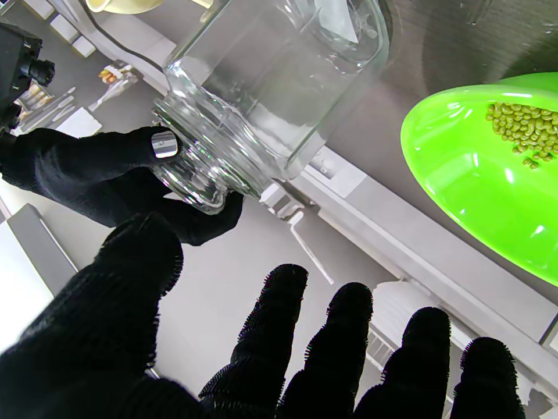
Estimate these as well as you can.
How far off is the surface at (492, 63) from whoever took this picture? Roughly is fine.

17 cm

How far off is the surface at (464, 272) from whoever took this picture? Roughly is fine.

43 cm

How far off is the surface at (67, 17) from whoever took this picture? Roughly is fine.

86 cm

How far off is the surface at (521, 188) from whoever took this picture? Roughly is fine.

22 cm

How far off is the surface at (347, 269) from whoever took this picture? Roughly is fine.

46 cm

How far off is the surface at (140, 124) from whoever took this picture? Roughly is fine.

66 cm

